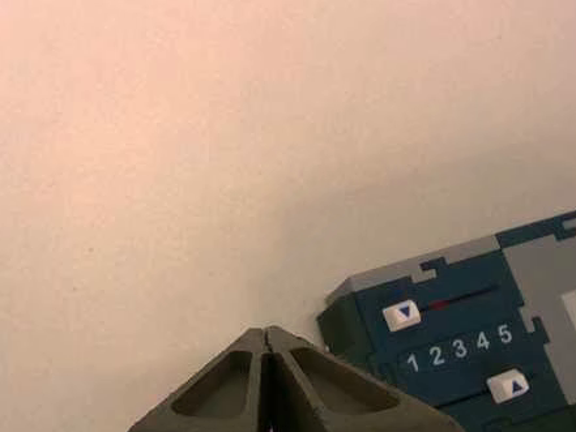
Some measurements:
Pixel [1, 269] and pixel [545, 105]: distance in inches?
18.5 in
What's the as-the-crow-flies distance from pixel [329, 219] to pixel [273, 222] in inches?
1.8 in
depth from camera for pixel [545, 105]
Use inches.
20.3 in
